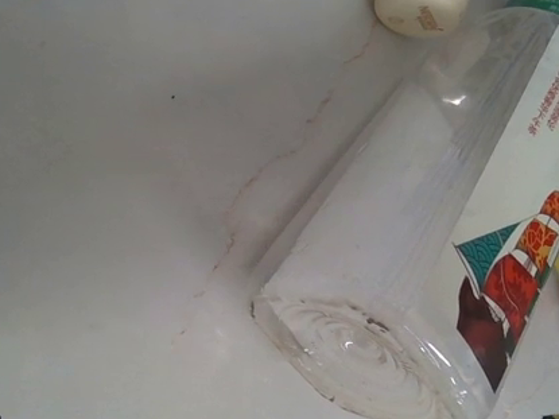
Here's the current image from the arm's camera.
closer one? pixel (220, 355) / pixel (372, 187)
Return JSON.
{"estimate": "pixel (372, 187)"}
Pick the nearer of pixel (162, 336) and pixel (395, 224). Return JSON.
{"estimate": "pixel (395, 224)"}
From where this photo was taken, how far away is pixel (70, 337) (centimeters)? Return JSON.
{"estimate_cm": 13.4}
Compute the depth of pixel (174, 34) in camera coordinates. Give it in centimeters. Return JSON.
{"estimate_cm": 15.8}
